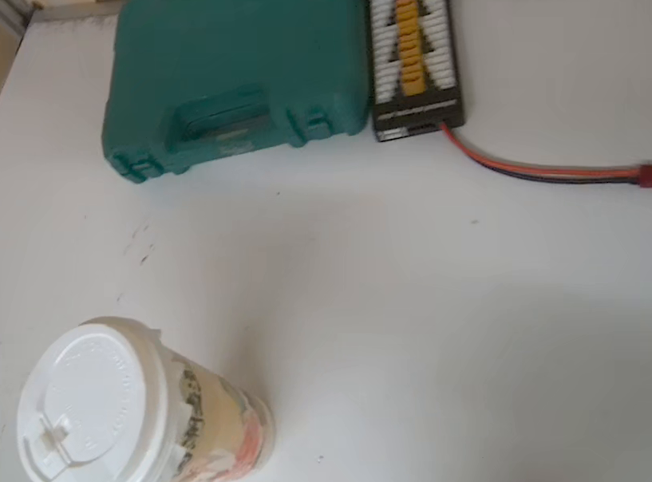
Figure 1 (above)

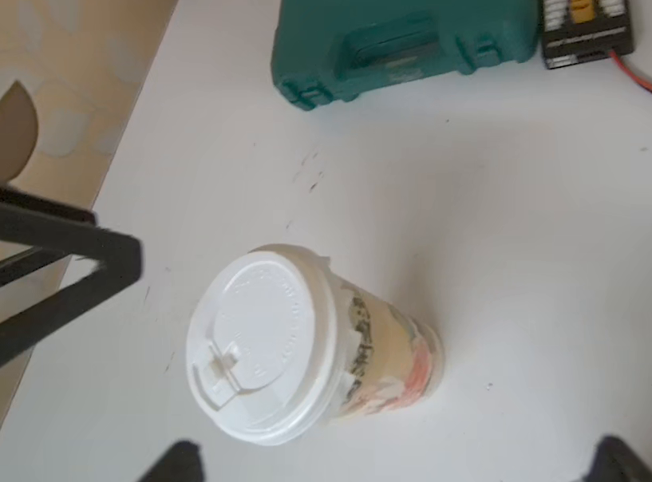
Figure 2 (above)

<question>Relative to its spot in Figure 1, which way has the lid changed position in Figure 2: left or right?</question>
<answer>right</answer>
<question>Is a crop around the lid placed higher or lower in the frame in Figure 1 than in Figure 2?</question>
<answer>lower</answer>
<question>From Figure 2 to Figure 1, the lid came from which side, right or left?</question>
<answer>right</answer>
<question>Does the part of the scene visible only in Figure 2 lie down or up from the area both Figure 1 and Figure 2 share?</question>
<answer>down</answer>
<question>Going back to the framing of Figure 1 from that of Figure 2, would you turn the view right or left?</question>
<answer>right</answer>
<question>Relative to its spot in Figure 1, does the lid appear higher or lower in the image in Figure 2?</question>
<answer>higher</answer>
